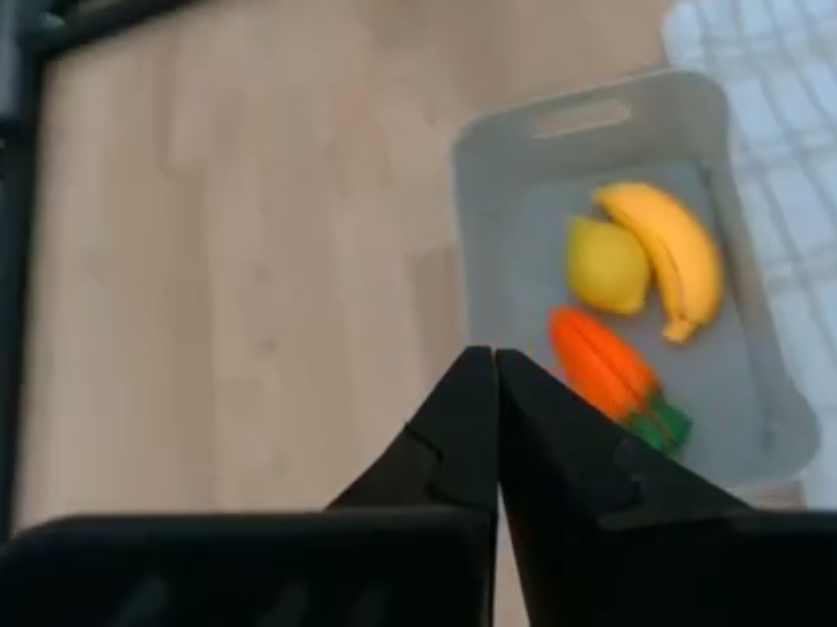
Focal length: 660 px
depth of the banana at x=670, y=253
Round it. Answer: Approximately 13 inches
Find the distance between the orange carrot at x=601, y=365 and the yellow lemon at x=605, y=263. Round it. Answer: Approximately 2 inches
